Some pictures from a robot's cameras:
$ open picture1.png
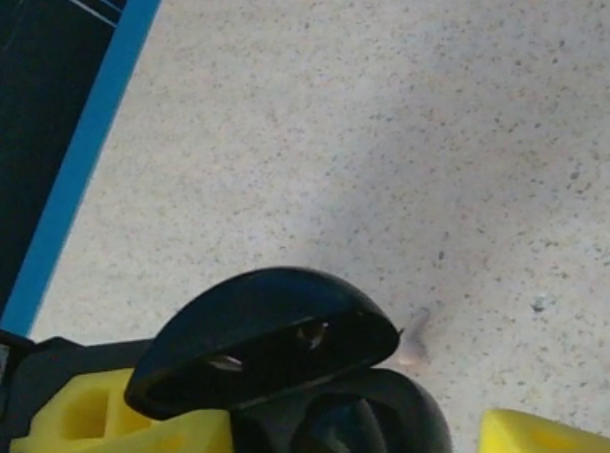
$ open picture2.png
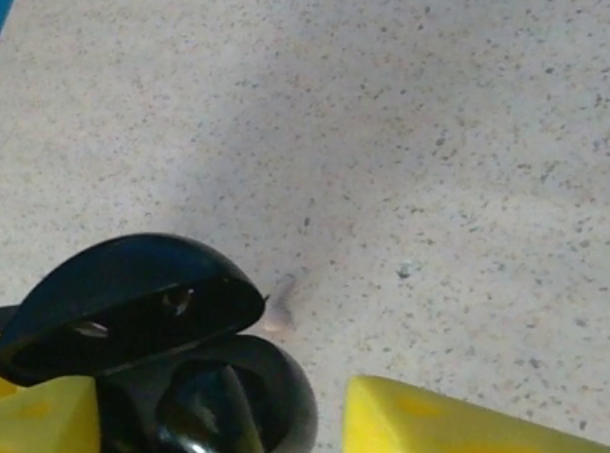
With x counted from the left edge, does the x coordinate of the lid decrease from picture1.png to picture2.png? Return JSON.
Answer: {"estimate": "yes"}
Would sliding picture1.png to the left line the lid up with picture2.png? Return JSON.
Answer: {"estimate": "yes"}
